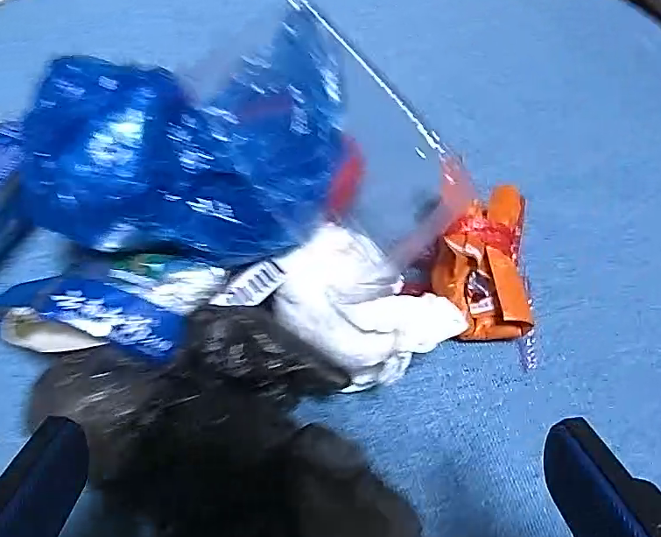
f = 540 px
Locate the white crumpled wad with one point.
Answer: x=366, y=296
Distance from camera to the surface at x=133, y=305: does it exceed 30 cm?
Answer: No
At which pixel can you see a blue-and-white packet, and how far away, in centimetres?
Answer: x=103, y=311, 14 cm
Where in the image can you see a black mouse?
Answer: I can't find the black mouse in this picture.
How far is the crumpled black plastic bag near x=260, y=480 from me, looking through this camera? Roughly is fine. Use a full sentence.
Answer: The depth at the crumpled black plastic bag near x=260, y=480 is 11 cm.
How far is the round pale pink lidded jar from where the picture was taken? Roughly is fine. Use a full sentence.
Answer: I can't answer that: there isn't a round pale pink lidded jar in the photo.
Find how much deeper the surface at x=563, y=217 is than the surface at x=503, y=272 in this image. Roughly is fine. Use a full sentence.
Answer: The distance from the camera to the surface at x=563, y=217 minus the distance to the surface at x=503, y=272 comes out to 5 cm.
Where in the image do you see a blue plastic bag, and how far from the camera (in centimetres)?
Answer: x=155, y=166, 14 cm
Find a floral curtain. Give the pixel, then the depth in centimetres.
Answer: I'd need a view that shows the floral curtain, and this one doesn't.
